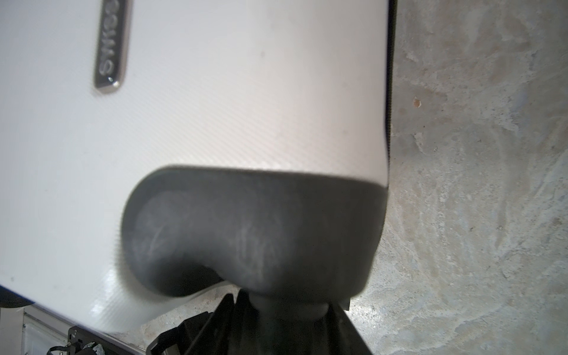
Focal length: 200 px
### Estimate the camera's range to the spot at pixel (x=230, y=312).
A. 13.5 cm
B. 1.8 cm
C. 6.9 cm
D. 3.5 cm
C

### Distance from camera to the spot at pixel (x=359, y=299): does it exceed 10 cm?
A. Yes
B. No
A

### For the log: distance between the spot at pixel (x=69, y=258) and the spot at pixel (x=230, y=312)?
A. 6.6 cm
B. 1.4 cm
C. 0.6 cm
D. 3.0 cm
A

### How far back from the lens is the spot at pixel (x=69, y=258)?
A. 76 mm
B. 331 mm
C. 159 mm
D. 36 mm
A

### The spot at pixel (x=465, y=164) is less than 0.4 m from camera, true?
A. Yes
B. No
A

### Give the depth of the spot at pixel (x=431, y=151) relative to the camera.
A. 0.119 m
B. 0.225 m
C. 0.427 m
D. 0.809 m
B

